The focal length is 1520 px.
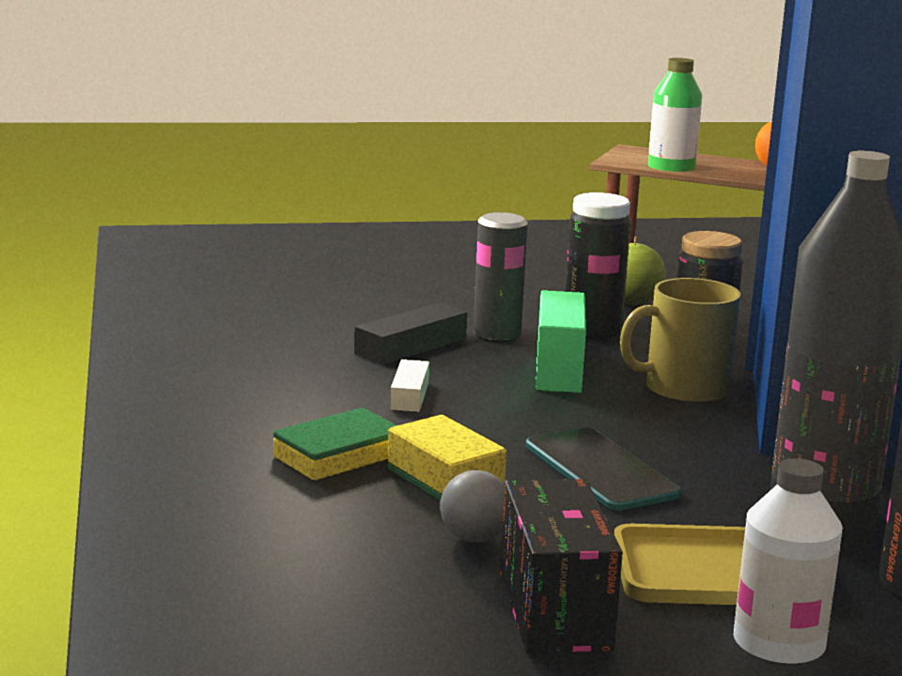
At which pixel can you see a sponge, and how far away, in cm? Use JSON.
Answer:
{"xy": [334, 443], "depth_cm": 131.7}

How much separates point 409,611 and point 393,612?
0.038ft

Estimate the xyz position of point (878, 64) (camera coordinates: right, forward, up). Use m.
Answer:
(0.356, 1.266, 0.228)

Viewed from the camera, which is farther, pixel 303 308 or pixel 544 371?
pixel 303 308

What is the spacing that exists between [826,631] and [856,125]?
452 millimetres

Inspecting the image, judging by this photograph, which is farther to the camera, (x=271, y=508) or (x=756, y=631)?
(x=271, y=508)

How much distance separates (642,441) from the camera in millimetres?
1412

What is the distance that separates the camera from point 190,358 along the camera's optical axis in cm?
157.3

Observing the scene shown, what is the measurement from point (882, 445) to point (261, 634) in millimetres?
512

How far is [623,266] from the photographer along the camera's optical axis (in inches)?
65.24

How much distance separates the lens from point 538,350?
4.952ft

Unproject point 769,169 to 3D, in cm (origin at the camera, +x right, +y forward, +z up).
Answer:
(32.0, 152.7, 16.9)

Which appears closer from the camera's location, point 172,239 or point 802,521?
point 802,521

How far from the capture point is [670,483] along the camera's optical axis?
1306mm

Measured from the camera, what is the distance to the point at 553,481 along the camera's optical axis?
113.6 centimetres

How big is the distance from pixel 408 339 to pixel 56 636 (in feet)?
3.06

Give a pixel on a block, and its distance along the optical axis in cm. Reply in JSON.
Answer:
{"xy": [561, 342], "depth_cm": 150.5}

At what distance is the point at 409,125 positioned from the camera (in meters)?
5.82

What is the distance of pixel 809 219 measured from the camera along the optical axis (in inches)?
51.84
